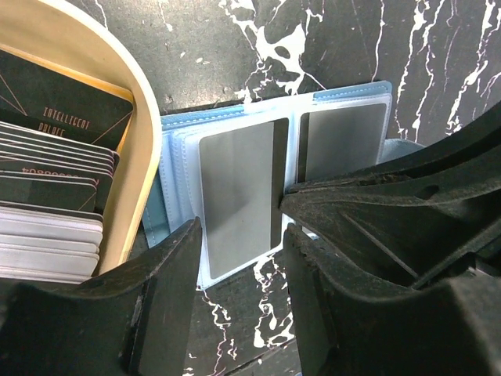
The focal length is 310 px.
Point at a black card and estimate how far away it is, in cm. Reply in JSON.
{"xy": [70, 109], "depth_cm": 10.8}
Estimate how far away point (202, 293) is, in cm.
20.1
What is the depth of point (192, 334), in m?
0.215
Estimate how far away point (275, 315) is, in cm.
24.8
